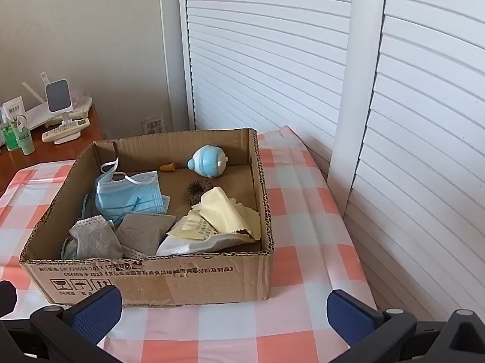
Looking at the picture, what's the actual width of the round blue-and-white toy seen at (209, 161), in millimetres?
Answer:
49 millimetres
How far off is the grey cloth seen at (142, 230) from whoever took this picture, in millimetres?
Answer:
349 millimetres
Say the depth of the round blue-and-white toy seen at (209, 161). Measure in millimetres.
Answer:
441 millimetres
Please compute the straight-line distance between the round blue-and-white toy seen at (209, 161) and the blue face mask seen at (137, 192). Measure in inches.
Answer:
4.3 inches
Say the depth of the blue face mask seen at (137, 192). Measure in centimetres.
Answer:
39.9 centimetres
